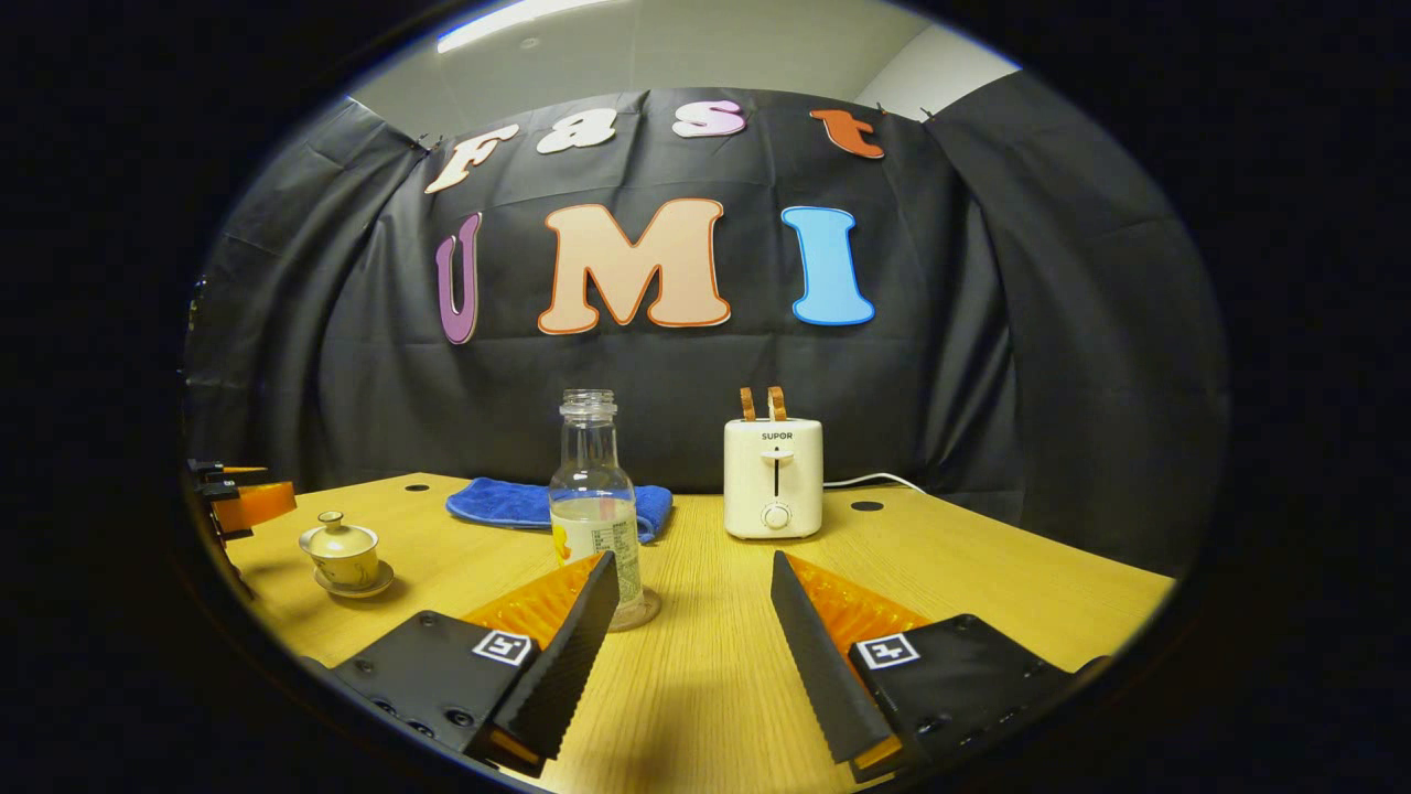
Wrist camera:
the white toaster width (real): 11 cm
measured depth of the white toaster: 38 cm
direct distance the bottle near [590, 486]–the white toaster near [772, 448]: 23 cm
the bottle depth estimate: 20 cm
